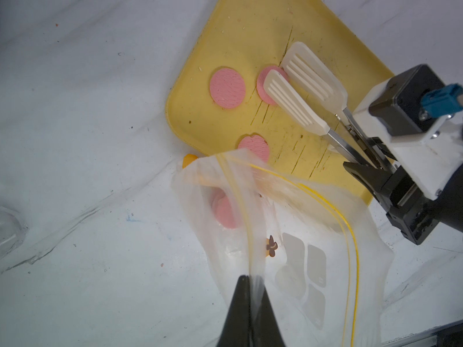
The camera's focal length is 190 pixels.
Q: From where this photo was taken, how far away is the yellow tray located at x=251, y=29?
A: 23.0 centimeters.
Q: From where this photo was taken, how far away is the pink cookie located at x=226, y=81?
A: 23.1 centimeters.
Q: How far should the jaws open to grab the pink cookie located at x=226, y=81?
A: 4.3 centimeters.
